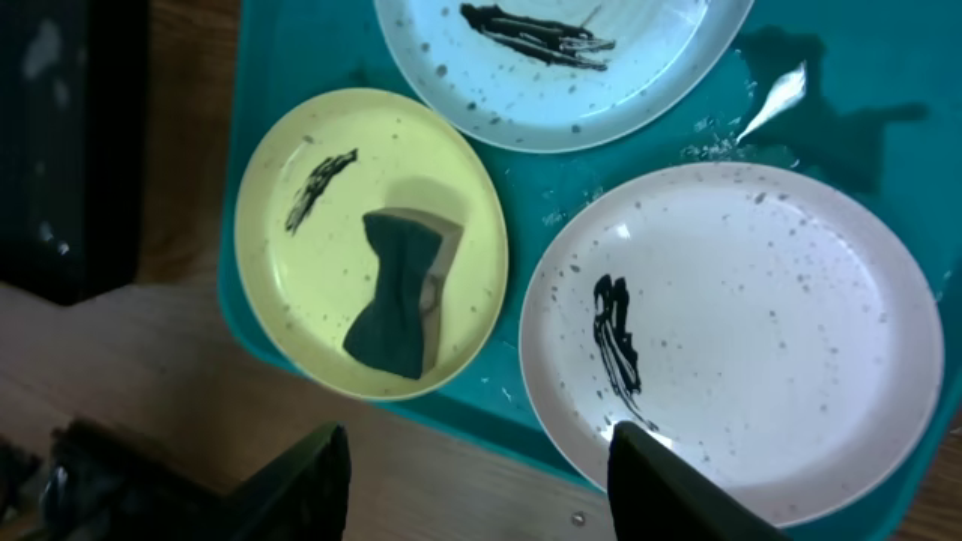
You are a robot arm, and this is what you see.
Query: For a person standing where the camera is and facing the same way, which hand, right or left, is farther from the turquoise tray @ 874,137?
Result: Left.
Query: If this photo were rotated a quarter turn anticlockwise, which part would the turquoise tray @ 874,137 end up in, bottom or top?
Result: Top.
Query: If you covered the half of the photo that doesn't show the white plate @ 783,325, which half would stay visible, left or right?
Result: Right.
